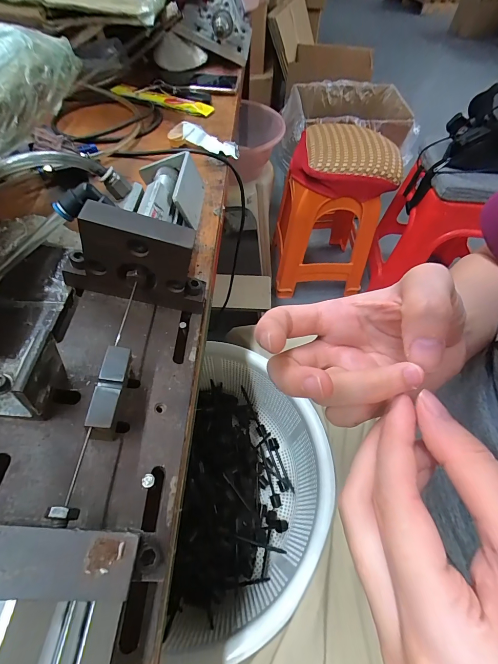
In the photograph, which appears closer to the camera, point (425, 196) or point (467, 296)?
point (467, 296)

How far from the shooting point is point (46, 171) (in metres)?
0.379

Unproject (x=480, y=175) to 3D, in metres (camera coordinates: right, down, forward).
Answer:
(0.608, -0.412, 0.793)

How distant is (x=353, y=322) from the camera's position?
0.565 ft

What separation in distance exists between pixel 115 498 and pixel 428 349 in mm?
184

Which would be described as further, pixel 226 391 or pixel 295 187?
pixel 295 187

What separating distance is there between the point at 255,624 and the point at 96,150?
1.950 feet

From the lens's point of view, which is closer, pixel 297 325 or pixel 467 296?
pixel 297 325

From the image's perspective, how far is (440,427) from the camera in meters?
0.118

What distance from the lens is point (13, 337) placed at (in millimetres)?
202

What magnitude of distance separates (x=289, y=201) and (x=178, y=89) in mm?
698

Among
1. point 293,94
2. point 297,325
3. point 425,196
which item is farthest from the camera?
point 293,94

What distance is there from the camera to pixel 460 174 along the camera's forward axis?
79.5 centimetres

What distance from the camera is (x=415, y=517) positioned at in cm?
10.2

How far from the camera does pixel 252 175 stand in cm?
92.9

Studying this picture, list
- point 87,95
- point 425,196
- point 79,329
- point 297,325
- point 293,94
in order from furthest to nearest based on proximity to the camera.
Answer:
1. point 293,94
2. point 425,196
3. point 87,95
4. point 79,329
5. point 297,325

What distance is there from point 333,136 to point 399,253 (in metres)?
0.440

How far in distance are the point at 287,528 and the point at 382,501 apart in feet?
1.217

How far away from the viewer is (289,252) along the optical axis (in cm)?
108.1

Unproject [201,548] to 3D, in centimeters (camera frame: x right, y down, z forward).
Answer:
(-5.7, 25.7, 35.9)

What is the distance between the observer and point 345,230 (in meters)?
1.348

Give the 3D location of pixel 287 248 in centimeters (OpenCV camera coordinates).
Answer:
(13.8, -29.8, 107.3)

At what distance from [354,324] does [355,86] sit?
1625mm
